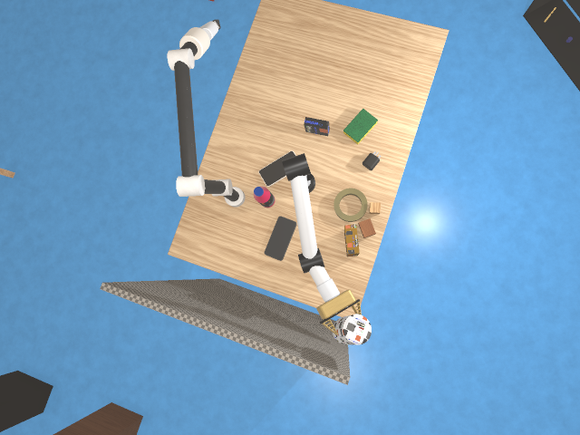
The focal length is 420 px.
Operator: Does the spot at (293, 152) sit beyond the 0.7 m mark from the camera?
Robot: Yes
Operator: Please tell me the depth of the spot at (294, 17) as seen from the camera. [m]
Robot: 1.57
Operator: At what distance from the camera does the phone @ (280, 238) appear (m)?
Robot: 1.46
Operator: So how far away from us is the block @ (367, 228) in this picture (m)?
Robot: 1.41
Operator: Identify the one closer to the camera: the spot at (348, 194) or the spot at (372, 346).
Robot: spot at (348, 194)
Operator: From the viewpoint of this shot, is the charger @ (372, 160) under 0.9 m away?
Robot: No
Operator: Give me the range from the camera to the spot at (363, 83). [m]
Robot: 1.51
